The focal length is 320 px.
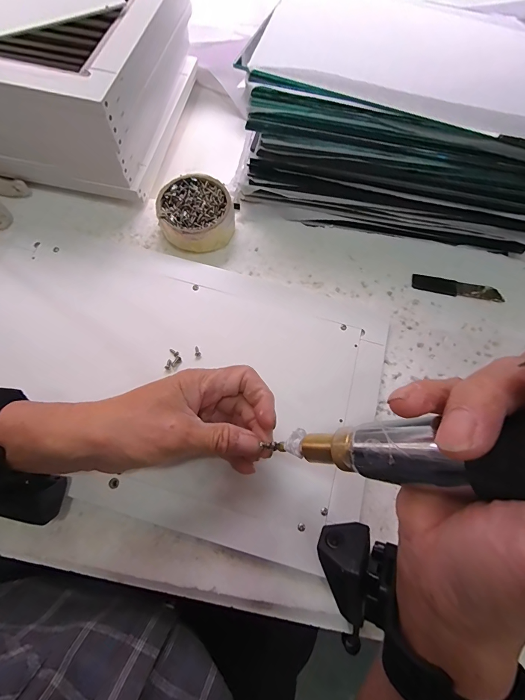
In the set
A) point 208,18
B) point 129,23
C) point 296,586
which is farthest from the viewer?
point 208,18

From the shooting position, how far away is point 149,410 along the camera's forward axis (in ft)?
0.73

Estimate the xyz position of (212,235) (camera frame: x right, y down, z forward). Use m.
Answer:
(-0.056, -0.128, 0.358)

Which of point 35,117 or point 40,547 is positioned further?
point 35,117

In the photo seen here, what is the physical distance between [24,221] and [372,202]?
0.41m

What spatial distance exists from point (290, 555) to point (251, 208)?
376mm

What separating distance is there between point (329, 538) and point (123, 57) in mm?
440

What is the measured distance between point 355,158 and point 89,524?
0.44 meters

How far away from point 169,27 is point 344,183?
0.876ft

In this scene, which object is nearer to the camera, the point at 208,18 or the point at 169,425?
the point at 169,425

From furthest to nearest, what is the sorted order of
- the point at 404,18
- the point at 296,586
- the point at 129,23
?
the point at 404,18 > the point at 129,23 > the point at 296,586

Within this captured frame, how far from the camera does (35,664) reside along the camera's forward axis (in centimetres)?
21.8

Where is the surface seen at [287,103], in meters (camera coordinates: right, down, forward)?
(0.024, -0.236, 0.309)

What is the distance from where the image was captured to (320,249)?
388 millimetres

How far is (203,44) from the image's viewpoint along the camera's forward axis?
457mm

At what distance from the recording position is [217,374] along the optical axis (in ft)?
0.82

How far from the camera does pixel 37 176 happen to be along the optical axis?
392mm

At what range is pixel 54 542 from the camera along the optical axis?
27.7 centimetres

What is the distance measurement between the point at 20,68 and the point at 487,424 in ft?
1.48

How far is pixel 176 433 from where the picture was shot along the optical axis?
21.7 centimetres

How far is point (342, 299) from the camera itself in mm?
365

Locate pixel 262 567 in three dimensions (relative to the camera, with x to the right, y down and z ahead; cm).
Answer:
(0.0, 18.4, 27.2)

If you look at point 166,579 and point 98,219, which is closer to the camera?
point 166,579
